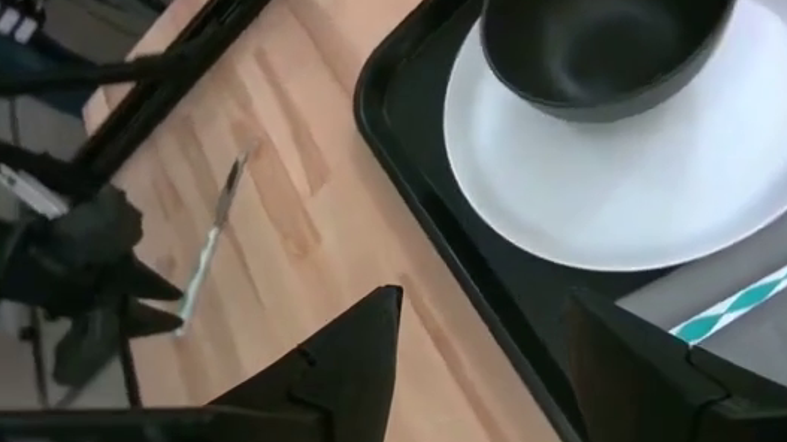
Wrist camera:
Must the end effector translate rightward to align with the teal-handled fork at [777, 285]? (Y/N) -> Y
What forward distance along the approach axis separates the fingertips from the teal-handled fork at [777, 285] in cm? A rough figure will do. -> 14
